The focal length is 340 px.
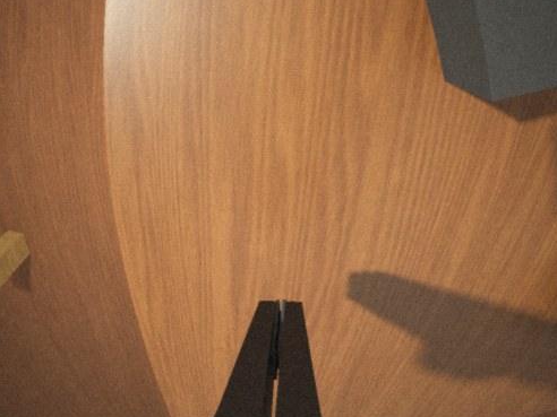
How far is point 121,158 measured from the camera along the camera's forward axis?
14.6 centimetres

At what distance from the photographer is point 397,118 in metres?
0.13

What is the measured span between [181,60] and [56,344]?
2.02m

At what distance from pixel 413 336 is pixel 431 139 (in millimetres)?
129

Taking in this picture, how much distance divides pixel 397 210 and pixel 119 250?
116.7 cm

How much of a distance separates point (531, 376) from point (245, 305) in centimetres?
27.8

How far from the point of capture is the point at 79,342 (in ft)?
4.80

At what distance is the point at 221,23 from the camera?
0.378 ft

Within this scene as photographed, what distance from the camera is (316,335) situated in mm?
195

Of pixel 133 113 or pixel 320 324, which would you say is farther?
pixel 320 324

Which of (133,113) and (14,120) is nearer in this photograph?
(133,113)

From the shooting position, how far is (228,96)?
13.0 centimetres

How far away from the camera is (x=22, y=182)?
101.5 cm

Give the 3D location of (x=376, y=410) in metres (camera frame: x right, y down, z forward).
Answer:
(0.080, 0.174, 0.245)

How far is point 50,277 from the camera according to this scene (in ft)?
4.07

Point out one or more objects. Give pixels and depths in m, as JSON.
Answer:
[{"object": "block", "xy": [505, 31], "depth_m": 0.073}]

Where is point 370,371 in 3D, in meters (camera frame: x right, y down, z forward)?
(0.063, 0.116, 0.214)
